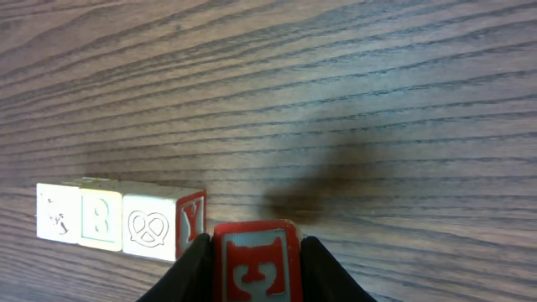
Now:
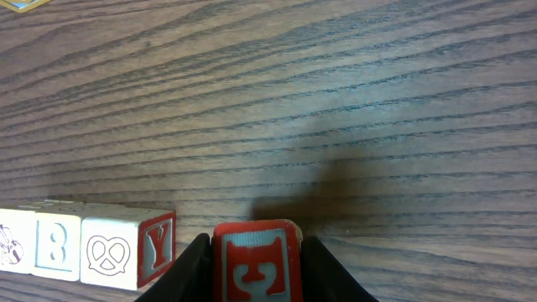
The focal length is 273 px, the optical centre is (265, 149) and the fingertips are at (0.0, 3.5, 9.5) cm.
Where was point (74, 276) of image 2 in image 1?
[117, 246]
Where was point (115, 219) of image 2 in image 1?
[154, 196]
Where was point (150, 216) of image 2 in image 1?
[185, 193]
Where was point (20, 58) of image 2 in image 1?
[54, 41]
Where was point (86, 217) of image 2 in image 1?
[126, 194]
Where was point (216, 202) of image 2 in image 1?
[245, 182]
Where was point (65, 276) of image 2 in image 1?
[108, 246]
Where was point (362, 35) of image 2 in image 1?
[395, 19]
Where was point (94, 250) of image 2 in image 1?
[135, 224]
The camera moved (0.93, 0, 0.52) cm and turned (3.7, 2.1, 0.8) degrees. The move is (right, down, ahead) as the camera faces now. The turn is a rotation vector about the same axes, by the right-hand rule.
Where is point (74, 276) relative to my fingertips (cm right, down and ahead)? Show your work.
Match in image 1: (117, 246)
Lens distortion: small
Corrected for the turn = (117, 246) rotated by (-3.7, -2.1, -0.8) degrees = (101, 271)
Shift in x = 101 - 74 = 27 px
Pixels from centre = 101 - 265 = -164 px
Depth = (focal length * move right - pixels from centre * move ahead) / shift = (273 * 0.93 - (-164) * 0.52) / 27 = (253.89 - (-85.28)) / 27 = 339.17 / 27 = 12.6 cm
Right of the camera ~ -9.0 cm
Down from the camera ~ 5.9 cm
Offset = (right, down, depth) - fingertips = (-9.0, 5.9, 12.6) - (0.0, 3.5, 9.5) = (-9.0, 2.4, 3.1) cm
Would closing now pinch that exact spot? no
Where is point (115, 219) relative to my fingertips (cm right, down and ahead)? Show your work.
Match in image 1: (154, 196)
Lens distortion: small
Corrected for the turn = (154, 196) rotated by (-3.7, -2.1, -0.8) degrees = (141, 217)
Shift in x = 141 - 115 = 26 px
Pixels from centre = 141 - 265 = -124 px
Depth = (focal length * move right - pixels from centre * move ahead) / shift = (273 * 0.93 - (-124) * 0.52) / 26 = (253.89 - (-64.48)) / 26 = 318.37 / 26 = 12.2 cm
Right of the camera = (x - centre x) * depth / focal length = (115 - 265) * 12.2 / 273 = -6.7 cm
Down from the camera = (y - centre y) * depth / focal length = (219 - 149) * 12.2 / 273 = 3.1 cm
Offset = (right, down, depth) - fingertips = (-6.7, 3.1, 12.2) - (0.0, 3.5, 9.5) = (-6.7, -0.4, 2.7) cm
Would closing now pinch that exact spot? no
